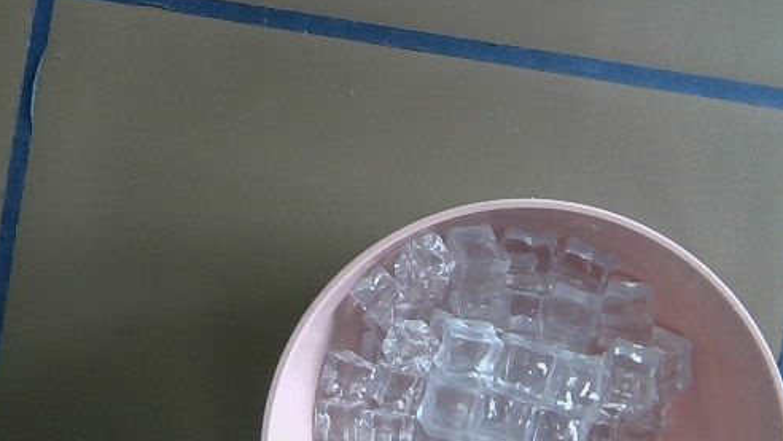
Hooking the pink bowl @ [732, 435] and towing it rightward across the picture would take it which way, away from the centre or toward the centre?
=> Away from the centre
After flipping this image so left swaps with right, is the pink bowl @ [732, 435] on the right or left?
=> Left
